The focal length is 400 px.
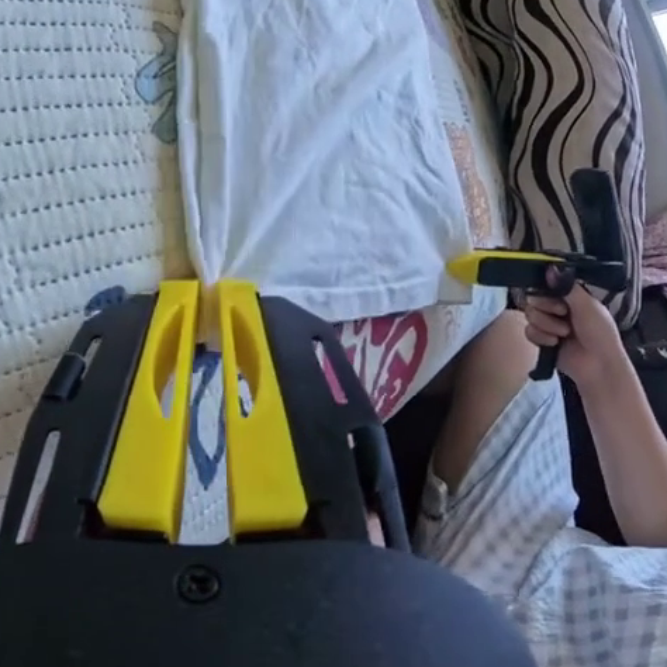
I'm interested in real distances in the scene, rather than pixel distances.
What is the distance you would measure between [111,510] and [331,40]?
0.285 meters

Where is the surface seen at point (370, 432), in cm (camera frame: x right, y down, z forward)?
(0.8, 2.1, 8.4)

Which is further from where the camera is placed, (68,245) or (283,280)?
(283,280)

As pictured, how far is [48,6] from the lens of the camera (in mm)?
90

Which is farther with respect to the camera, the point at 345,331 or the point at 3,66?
the point at 345,331

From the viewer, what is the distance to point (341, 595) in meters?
0.052

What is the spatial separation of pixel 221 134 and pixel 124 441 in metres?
0.141

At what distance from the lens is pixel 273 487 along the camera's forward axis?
70 mm

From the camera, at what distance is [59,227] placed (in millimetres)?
109

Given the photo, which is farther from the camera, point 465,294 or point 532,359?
point 532,359

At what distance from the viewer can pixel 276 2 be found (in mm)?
190

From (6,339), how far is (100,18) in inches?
5.45

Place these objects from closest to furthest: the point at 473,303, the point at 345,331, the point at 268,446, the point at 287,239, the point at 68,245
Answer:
the point at 268,446 → the point at 68,245 → the point at 287,239 → the point at 345,331 → the point at 473,303

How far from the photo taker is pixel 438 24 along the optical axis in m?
0.517

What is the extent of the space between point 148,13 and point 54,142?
0.086 meters

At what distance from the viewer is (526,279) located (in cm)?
34.6

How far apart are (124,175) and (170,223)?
0.028 m

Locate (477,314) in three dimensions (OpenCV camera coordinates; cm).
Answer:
(17.6, -1.9, 47.9)

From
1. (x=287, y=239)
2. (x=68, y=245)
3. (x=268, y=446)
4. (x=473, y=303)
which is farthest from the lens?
(x=473, y=303)

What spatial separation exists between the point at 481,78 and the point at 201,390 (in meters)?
0.933

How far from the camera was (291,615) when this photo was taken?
4.9 centimetres

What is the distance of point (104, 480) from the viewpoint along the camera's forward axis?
0.063 m

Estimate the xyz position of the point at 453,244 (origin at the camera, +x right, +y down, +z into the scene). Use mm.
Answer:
(110, -75, 348)
